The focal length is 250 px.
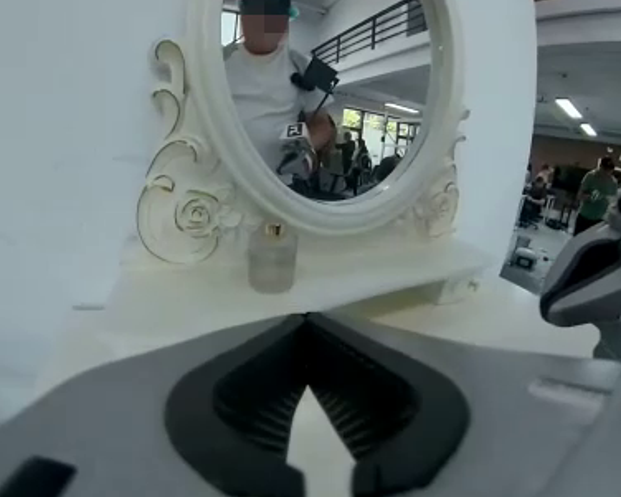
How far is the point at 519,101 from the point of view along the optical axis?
635 millimetres

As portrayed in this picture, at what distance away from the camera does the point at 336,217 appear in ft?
1.50

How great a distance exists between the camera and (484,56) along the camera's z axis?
0.47 meters

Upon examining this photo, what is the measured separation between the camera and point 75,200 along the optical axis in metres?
0.29

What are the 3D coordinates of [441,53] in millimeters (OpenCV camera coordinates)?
(291, -401, 400)

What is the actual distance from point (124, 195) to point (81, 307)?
24.3cm

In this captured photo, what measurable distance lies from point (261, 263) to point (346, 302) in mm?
148

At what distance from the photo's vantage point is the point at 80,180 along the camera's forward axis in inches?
11.03

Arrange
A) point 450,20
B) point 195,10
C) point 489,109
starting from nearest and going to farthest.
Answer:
point 195,10, point 450,20, point 489,109

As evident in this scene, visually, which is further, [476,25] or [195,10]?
[476,25]

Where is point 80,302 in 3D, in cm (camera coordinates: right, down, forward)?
(-40.9, 11.7, 35.3)

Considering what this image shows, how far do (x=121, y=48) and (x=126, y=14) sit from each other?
0.180 ft

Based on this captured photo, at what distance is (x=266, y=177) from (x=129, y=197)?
21.1 centimetres

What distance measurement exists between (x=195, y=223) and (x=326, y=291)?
0.23 metres

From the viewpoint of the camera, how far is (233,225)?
384 millimetres

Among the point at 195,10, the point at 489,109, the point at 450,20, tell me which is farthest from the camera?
the point at 489,109

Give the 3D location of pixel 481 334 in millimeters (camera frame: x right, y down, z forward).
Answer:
(343, 184, 457)

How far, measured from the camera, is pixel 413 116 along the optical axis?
47.4 centimetres

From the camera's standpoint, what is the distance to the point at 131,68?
238 mm

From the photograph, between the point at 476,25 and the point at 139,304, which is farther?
the point at 476,25

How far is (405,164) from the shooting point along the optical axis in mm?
493

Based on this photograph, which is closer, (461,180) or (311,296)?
(311,296)

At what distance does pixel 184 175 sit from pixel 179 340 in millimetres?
222
